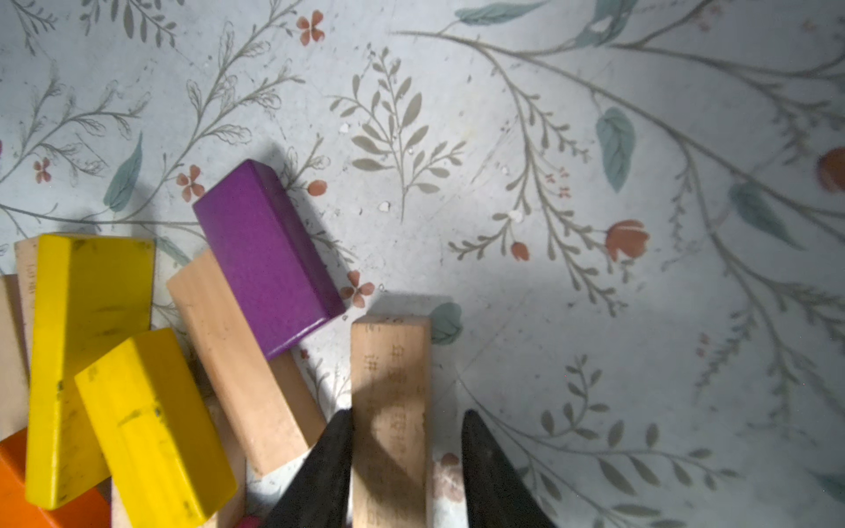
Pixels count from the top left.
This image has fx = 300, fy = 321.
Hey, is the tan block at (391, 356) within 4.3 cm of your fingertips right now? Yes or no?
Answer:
yes
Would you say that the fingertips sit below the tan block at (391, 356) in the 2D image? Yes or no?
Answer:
yes
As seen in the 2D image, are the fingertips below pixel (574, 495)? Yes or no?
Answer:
no
